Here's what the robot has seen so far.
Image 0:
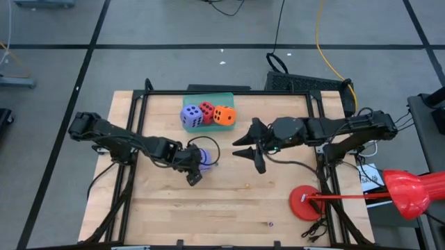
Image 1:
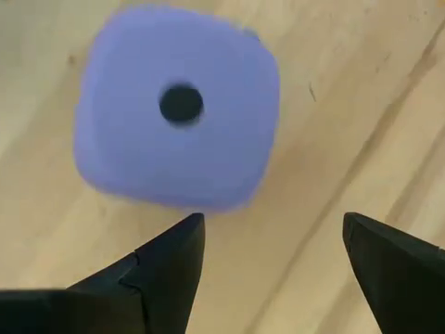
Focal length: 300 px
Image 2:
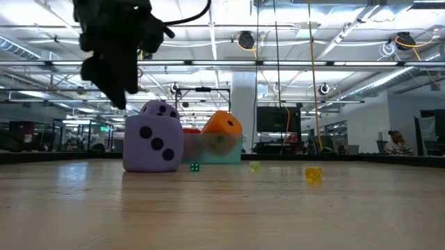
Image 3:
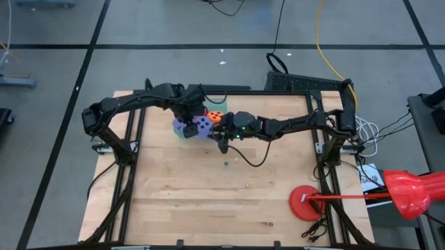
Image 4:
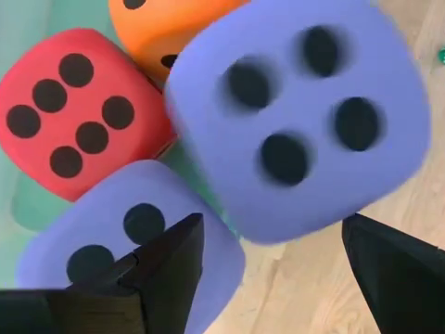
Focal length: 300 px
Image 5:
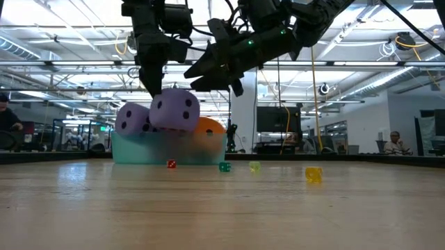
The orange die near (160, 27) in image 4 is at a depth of 145 millimeters.
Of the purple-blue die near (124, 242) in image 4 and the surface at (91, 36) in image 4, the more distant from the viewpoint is the surface at (91, 36) in image 4.
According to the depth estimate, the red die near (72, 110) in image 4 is 159 millimeters from the camera.
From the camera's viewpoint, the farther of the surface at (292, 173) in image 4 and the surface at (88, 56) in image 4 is the surface at (88, 56) in image 4.
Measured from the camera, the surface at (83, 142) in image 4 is 161 millimeters away.
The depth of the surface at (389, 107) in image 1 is 212 millimeters.
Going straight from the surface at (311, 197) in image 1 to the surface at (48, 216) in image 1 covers 166 millimeters.
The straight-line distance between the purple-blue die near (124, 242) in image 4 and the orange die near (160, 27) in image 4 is 100 millimeters.
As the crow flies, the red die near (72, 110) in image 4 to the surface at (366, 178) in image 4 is 143 millimeters.
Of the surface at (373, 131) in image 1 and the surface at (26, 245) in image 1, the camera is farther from the surface at (373, 131) in image 1.
